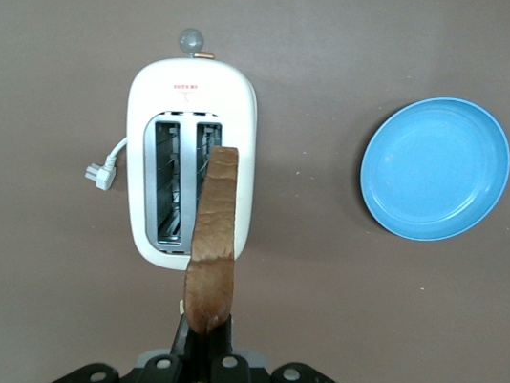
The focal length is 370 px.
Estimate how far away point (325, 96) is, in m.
0.51
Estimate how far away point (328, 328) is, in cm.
59.3
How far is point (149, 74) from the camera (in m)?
0.35
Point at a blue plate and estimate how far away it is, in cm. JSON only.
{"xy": [436, 160], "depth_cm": 51.1}
